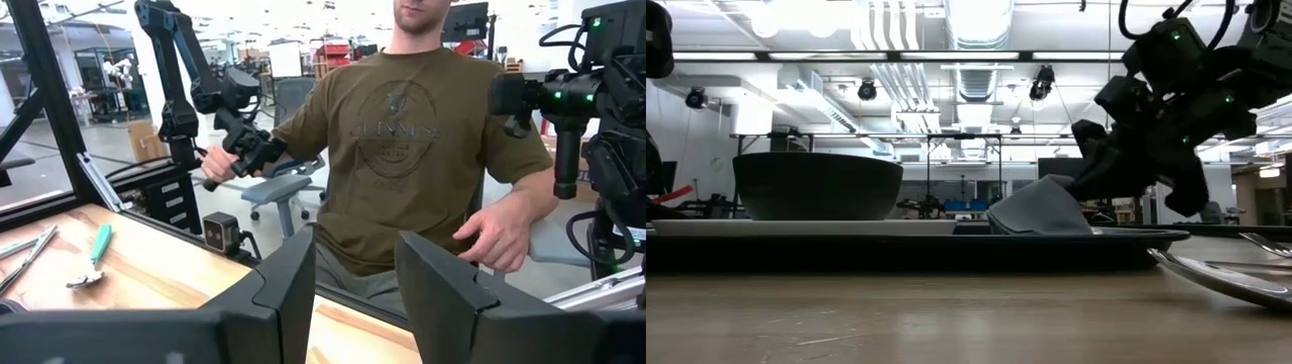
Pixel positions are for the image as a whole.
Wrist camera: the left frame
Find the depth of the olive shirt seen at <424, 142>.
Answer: 59.8cm
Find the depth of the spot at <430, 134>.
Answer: 59.3cm
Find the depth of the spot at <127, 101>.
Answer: 451.0cm
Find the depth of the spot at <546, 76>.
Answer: 40.0cm
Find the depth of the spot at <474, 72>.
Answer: 59.4cm
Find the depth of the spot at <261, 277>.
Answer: 7.1cm
